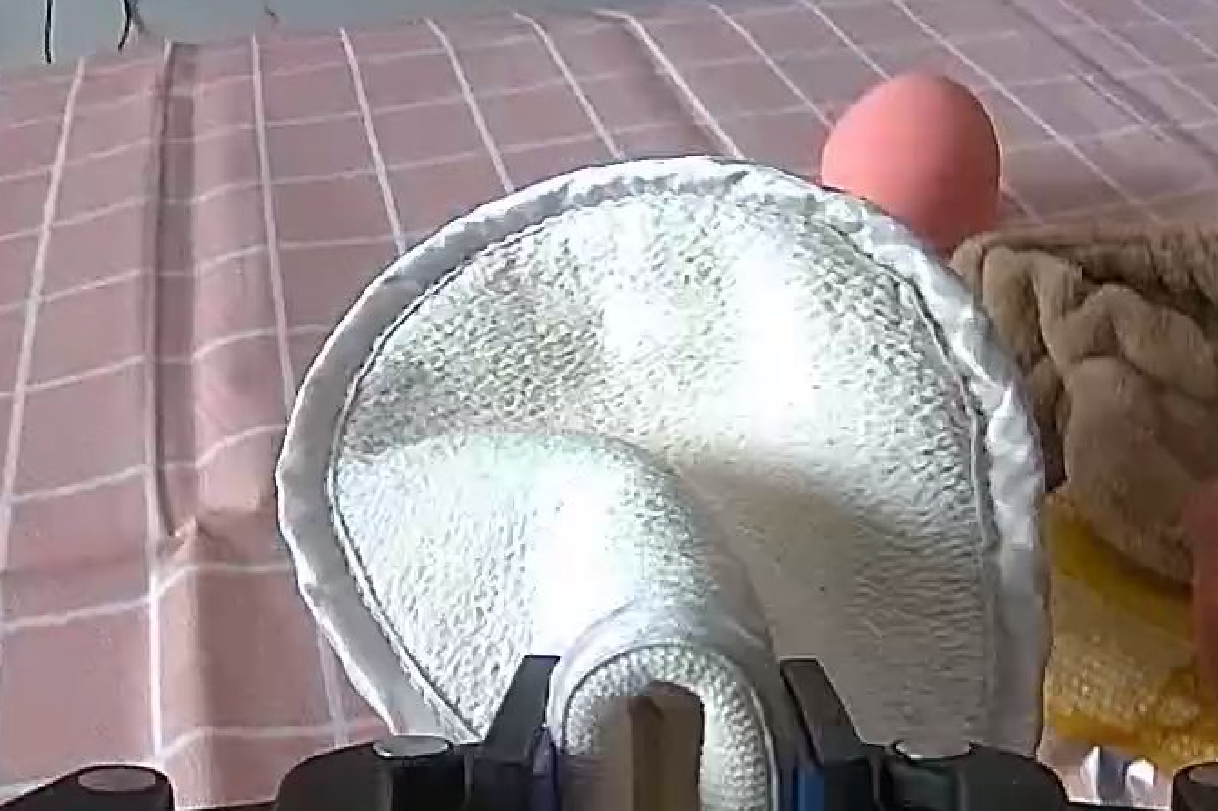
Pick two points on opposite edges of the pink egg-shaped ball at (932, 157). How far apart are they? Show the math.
Real size ≈ 5.0 cm
Edges: (847, 109), (999, 194)
Size in the image = √((999 − 847)² + (194 − 109)²) = 174 px
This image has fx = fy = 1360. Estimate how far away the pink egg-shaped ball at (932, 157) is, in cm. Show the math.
Distance from the camera = focal length × real size ÷ size in the image = 1360 × 5.0 ÷ 174 = 39.1 cm
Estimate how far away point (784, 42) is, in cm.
52.5
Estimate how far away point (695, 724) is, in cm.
11.7
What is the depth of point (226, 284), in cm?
38.2
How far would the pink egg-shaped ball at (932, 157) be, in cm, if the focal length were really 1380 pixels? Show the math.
Distance from the camera = focal length × real size ÷ size in the image = 1380 × 5.0 ÷ 174 = 39.7 cm
